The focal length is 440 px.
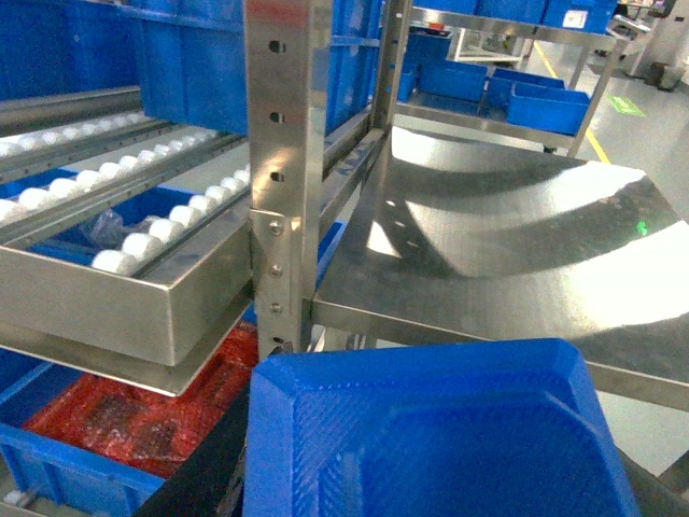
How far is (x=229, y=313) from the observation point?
1.323 ft

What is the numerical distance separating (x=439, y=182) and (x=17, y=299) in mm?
631

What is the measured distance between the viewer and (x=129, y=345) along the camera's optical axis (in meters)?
0.300

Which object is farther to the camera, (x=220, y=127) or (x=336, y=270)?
(x=220, y=127)

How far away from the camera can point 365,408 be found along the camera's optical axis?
0.071 metres

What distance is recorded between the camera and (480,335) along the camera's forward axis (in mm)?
455

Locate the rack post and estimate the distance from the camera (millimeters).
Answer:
[282,163], 346 millimeters

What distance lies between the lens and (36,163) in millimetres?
572

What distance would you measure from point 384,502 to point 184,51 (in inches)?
30.34

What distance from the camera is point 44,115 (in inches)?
26.20

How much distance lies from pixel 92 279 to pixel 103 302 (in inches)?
0.66

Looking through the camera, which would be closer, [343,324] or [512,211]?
[343,324]

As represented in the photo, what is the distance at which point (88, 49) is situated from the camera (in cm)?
78.2

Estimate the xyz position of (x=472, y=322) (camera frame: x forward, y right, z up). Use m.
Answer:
(0.470, 0.130, -0.058)

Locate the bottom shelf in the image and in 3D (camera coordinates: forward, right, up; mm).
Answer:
(118,308), at (286, -153, -26)

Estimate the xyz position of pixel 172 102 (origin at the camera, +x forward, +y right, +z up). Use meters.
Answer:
(0.729, -0.301, 0.280)

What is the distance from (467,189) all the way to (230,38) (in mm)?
449

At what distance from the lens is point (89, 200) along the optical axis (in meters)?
0.484

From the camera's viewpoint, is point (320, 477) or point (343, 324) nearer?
point (320, 477)
